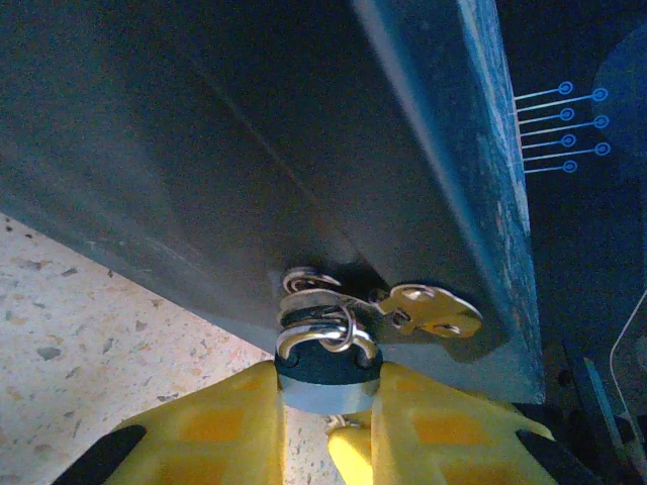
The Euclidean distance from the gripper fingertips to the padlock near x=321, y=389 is 0.013 meters.
